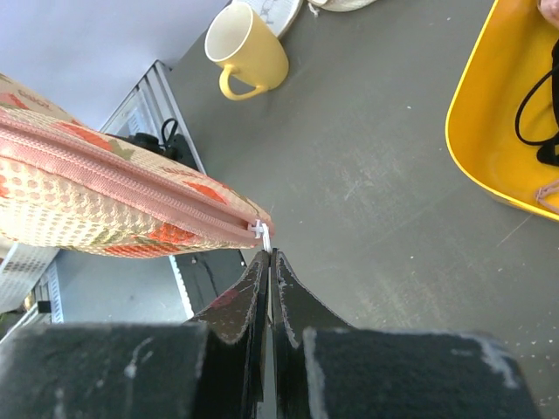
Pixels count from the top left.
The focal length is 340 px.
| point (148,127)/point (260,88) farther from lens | Point (148,127). |
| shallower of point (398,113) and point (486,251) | Point (486,251). |
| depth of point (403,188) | 14.8in. |
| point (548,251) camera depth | 11.6in. |
